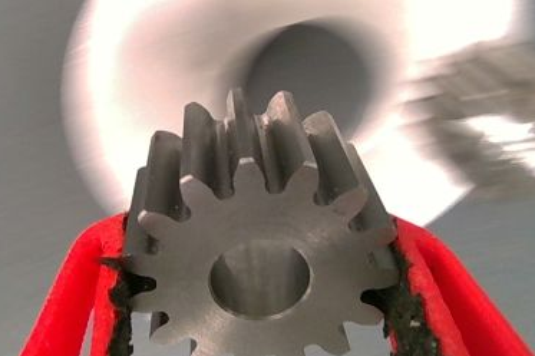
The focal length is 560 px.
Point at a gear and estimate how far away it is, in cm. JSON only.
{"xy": [263, 233], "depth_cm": 8.0}
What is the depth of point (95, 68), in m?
0.168
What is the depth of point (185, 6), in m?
0.160
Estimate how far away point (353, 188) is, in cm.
7.8
